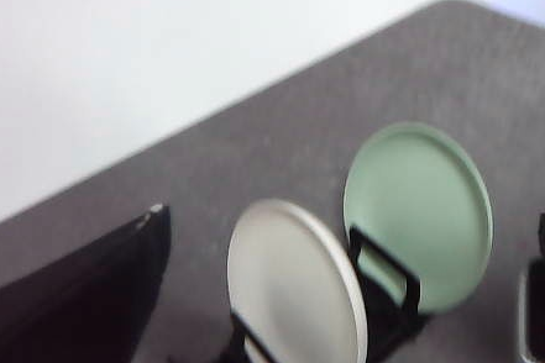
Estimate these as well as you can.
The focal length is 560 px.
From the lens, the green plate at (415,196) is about 64 centimeters away.
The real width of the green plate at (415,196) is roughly 19 centimeters.
